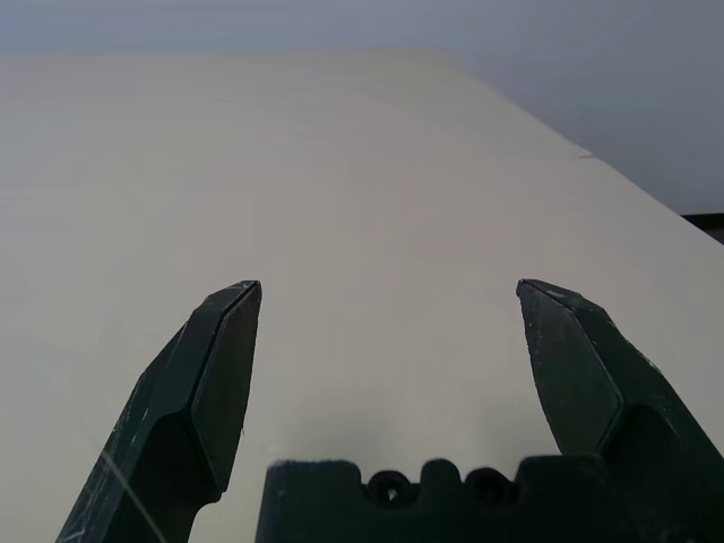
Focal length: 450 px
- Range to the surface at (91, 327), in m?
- 0.223 meters
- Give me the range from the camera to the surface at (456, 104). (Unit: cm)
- 52.8 centimeters
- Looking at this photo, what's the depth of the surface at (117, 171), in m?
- 0.373 meters
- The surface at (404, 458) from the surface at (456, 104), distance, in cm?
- 46.1 centimeters
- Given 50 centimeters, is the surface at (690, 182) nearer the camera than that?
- no
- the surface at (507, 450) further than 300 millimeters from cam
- no
